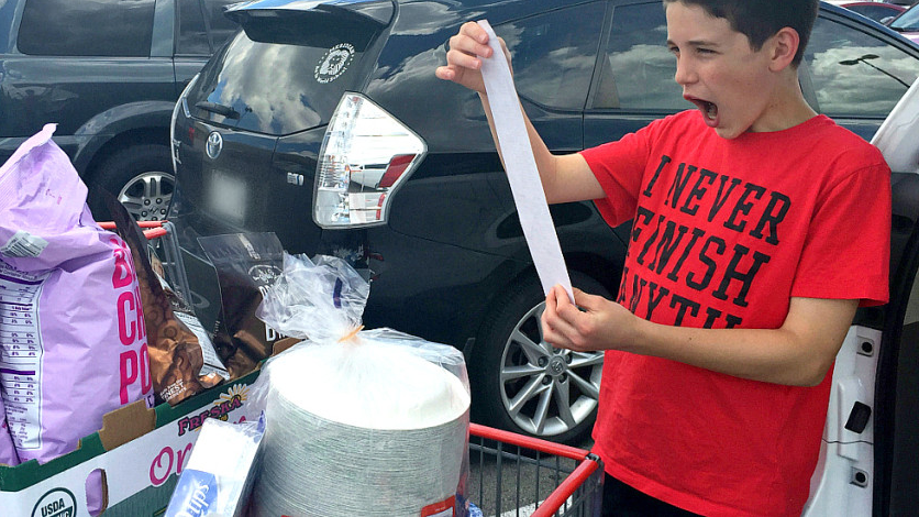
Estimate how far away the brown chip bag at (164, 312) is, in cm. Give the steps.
Opposite edges: (109, 199), (212, 387)
True size ~ 37.6 cm
Size in pixels = sqrt((212 - 109)**2 + (387 - 199)**2) = 214 px
Focal length ~ 910 px
Distance = focal length * true size / size in pixels = 910 * 37.6 / 214 = 159.9 cm
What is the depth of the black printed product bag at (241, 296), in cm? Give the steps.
Opposite edges: (228, 233), (250, 372)
True size ~ 30.0 cm
Size in pixels = sqrt((250 - 228)**2 + (372 - 233)**2) = 141 px
Distance = focal length * true size / size in pixels = 910 * 30.0 / 141 = 193.6 cm
